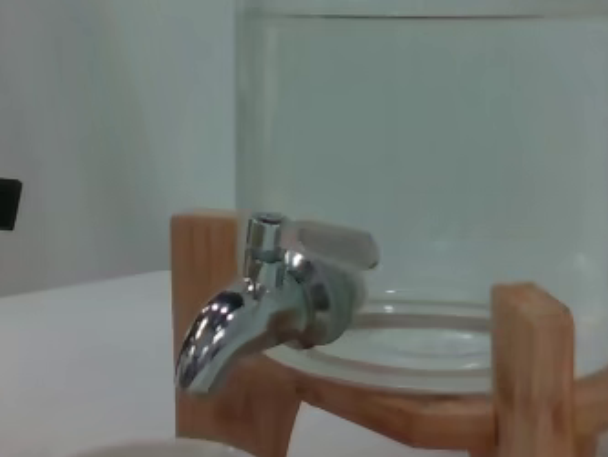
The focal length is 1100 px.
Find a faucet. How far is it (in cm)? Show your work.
Pixel: (300, 293)
Edges: (230, 287), (330, 342)
Apparent span = √((330 - 230)² + (342 - 287)²) = 114 px
Actual span ≈ 4.1 cm
Distance from the camera = focal length × actual span / apparent span = 1100 × 4.1 / 114 = 39.6 cm
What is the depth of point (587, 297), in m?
0.38
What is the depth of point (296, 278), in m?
0.38
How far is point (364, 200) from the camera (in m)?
0.38
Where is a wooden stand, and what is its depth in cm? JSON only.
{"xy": [532, 434], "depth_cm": 34.6}
